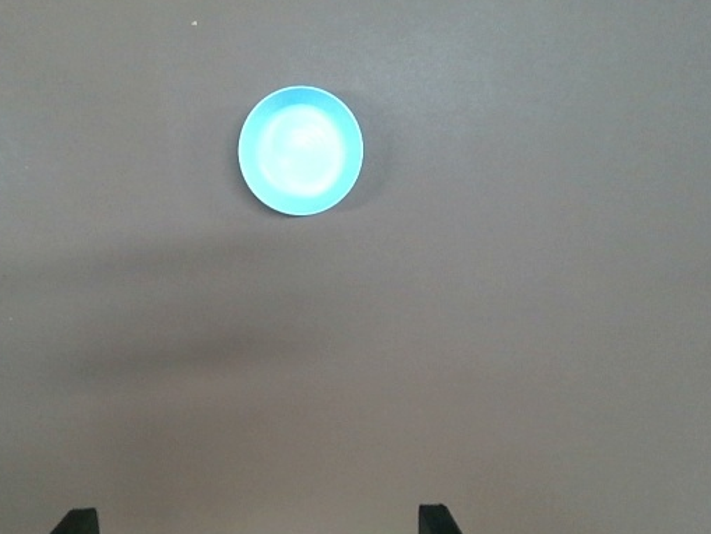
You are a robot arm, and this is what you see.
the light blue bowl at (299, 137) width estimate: 12.1 centimeters.
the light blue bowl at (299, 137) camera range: 54.5 centimeters.
